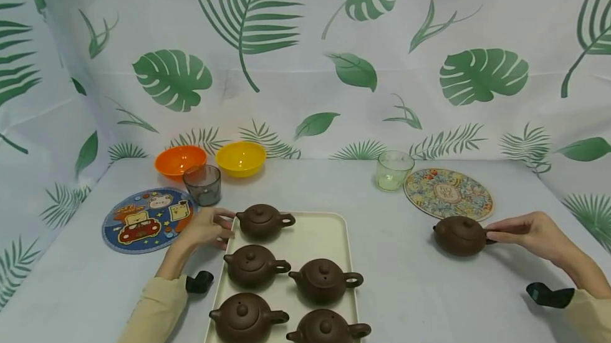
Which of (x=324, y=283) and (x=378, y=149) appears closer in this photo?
(x=324, y=283)

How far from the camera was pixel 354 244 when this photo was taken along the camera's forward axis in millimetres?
543

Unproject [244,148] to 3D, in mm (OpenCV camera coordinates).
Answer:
(-141, -60, 690)

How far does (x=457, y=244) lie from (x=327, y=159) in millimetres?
351

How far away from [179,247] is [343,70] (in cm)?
43.5

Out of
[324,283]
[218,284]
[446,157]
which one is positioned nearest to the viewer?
[324,283]

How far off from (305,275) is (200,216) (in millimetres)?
203

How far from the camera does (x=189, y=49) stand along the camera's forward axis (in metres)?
0.542

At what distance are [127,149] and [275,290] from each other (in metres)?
0.535

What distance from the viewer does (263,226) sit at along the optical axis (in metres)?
0.534

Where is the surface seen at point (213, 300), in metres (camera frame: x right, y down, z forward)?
(-0.141, 0.220, 0.450)

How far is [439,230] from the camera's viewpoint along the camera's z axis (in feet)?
1.730

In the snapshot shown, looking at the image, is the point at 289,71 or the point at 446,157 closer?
the point at 289,71

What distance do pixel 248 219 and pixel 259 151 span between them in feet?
0.688

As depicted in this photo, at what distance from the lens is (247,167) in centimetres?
69.0

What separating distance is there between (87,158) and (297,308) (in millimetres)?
540

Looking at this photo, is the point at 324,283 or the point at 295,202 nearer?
the point at 324,283

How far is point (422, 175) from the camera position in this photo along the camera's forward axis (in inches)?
27.86

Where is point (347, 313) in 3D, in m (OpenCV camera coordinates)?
(0.062, 0.234, 0.445)

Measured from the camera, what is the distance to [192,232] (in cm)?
45.4

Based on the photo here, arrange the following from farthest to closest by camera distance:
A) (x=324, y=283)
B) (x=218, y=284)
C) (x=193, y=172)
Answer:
(x=193, y=172) > (x=218, y=284) > (x=324, y=283)

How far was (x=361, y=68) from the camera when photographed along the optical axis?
561mm

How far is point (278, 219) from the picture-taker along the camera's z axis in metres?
0.538
